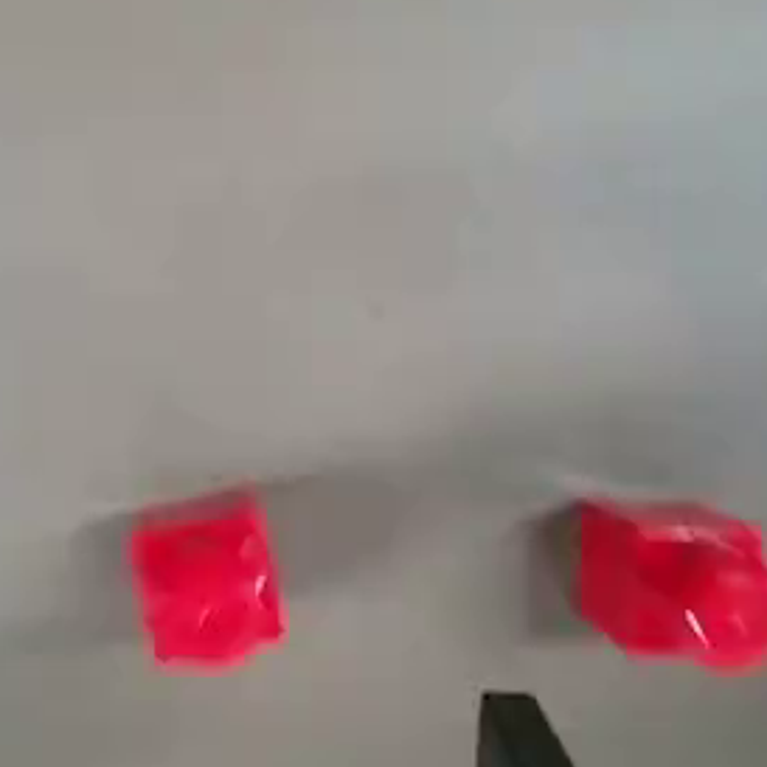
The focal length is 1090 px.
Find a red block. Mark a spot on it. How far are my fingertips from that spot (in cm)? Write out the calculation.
Where the fingertips would meet: pixel (169, 709), depth ≈ 15.6 cm
Red block: pixel (206, 571), depth ≈ 26.7 cm
Forward = object depth − fingertip depth = 26.7 − 15.6 = 11.1 cm
Right of the fingertips ≈ 0.3 cm
Down from the fingertips ≈ 0.2 cm
Total distance = √(forward² + right² + down²) = √(11.1² + 0.3² + 0.2²) = 11.1 cm
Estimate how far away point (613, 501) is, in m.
0.304
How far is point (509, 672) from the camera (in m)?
0.306
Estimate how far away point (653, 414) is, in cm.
30.3
